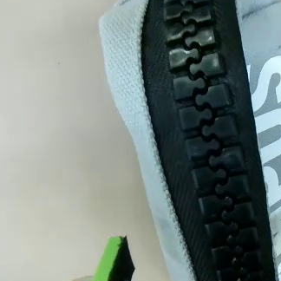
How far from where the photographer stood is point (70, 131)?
189mm

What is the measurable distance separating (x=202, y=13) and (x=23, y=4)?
0.12 m

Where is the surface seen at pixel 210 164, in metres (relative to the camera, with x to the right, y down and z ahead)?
(0.023, 0.008, 0.101)

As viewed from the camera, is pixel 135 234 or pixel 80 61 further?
pixel 135 234

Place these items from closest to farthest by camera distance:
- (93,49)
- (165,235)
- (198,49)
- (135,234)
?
(198,49) → (165,235) → (93,49) → (135,234)

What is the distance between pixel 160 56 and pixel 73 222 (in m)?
0.15

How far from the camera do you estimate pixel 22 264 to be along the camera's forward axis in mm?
241

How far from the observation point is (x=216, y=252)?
0.11 meters

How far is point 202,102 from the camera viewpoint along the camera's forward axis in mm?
97

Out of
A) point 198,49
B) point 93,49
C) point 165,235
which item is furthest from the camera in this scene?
point 93,49

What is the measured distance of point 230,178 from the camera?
101mm

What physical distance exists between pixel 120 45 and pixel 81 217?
5.45 inches

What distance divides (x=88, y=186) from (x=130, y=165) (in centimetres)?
3.4

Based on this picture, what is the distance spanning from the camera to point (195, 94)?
97 mm

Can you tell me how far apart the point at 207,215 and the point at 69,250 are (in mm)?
152

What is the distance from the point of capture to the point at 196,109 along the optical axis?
3.85 inches

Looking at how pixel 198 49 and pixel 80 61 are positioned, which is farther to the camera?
pixel 80 61

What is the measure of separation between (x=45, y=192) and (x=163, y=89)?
14.1 centimetres

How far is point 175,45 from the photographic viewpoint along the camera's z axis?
98 mm

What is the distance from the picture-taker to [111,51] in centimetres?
10.8

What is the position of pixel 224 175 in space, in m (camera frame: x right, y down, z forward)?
(0.027, 0.012, 0.101)

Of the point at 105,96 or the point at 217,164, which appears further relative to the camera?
the point at 105,96

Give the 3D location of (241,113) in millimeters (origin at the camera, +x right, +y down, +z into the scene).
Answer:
(32, -9, 97)
